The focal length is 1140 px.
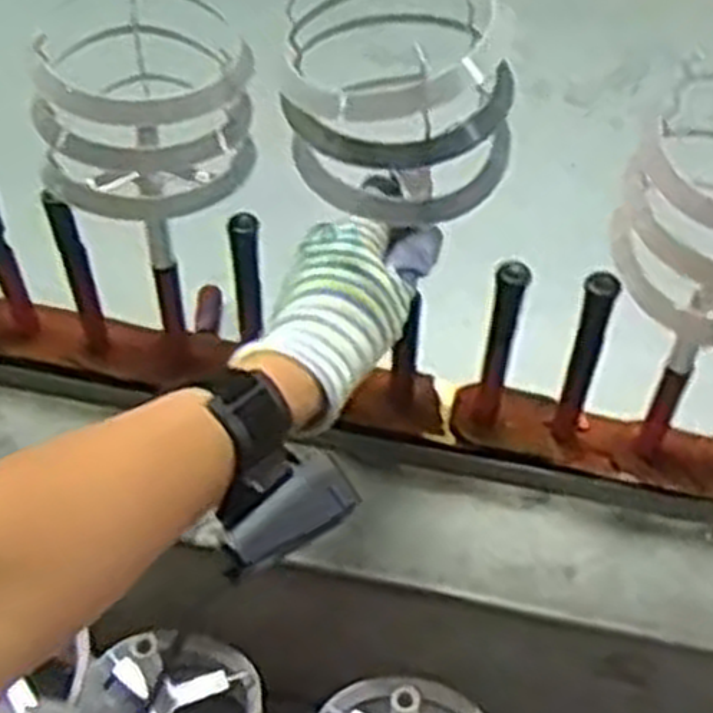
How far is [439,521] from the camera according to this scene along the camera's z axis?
0.73m

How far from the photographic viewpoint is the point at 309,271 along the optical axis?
0.59 meters

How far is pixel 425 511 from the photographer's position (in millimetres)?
735

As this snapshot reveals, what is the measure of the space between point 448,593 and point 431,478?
3.14 inches

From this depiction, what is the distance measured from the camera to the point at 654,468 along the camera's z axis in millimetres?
722

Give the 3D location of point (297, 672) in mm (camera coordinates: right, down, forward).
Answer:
(-41, 219, 789)

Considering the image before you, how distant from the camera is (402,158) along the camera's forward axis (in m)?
0.53

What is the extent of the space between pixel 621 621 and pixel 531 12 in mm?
648

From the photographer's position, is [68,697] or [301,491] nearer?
[301,491]

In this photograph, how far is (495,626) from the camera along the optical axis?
71.5cm

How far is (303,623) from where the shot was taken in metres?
0.75

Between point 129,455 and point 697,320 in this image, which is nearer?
point 129,455

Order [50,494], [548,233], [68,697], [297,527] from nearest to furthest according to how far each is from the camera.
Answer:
[50,494], [297,527], [68,697], [548,233]

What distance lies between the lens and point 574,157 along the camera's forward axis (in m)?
1.02

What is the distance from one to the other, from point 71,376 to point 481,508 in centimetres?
29.8

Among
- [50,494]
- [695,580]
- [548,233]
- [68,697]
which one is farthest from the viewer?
[548,233]

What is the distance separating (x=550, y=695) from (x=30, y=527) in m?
0.44

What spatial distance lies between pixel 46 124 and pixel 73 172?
35 millimetres

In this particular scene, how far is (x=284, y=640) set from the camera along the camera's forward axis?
764mm

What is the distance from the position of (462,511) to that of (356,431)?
8.6 centimetres

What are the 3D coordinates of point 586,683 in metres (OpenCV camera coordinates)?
(0.148, 0.211, 0.733)

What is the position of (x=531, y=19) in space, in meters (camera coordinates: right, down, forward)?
(0.167, -0.322, 1.090)
